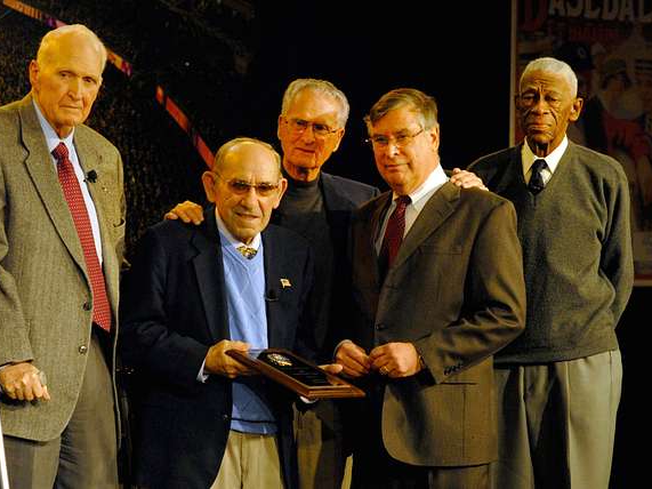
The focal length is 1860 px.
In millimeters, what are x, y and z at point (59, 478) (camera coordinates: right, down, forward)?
(-813, 713, 5661)

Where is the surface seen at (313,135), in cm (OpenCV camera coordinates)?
(-4, -39, 660)

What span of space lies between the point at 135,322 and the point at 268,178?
58 centimetres

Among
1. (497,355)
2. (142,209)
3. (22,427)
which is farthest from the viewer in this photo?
(142,209)

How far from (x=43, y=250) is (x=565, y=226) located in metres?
1.86

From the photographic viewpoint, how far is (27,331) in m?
5.40

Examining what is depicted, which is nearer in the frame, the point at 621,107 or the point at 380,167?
the point at 380,167

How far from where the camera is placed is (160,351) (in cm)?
532

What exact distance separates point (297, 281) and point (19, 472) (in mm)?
995

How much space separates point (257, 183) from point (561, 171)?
4.61ft

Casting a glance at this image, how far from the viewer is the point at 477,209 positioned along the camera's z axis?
560 cm

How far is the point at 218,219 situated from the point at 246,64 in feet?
9.44

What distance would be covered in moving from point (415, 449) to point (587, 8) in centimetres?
437

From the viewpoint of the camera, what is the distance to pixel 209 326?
539 cm

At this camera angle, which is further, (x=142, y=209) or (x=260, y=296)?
(x=142, y=209)

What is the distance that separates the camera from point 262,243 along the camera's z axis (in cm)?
563

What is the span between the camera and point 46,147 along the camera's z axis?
18.6ft

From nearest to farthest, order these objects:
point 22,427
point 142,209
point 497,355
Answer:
point 22,427 → point 497,355 → point 142,209

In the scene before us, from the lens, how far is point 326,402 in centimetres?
566

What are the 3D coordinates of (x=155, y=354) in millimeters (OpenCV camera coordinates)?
(-489, 316, 5325)

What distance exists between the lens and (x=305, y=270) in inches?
225

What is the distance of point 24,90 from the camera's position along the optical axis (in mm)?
7838
